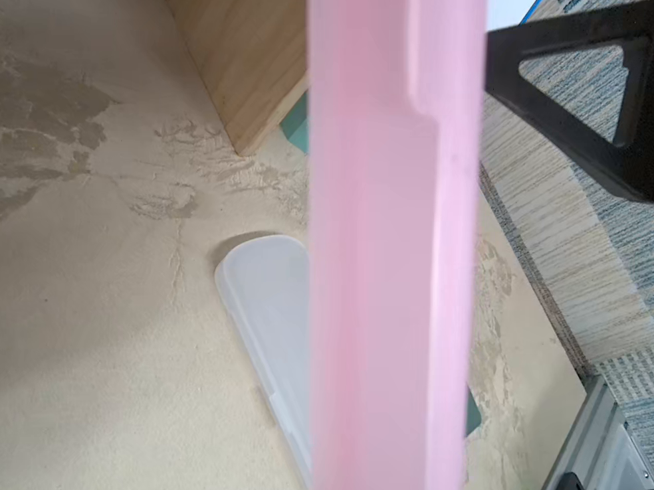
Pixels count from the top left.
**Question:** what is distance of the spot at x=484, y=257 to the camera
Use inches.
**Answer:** Somewhere near 21.4 inches.

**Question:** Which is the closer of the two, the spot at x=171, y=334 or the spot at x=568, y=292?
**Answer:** The spot at x=171, y=334, I think.

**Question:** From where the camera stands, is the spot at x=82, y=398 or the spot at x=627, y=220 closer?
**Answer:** The spot at x=82, y=398.

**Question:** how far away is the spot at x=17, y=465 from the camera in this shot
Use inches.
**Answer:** About 8.6 inches from the camera.

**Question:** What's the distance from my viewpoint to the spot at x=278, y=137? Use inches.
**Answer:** Its depth is about 16.1 inches.

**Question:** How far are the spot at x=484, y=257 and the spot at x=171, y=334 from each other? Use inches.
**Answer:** About 15.5 inches.

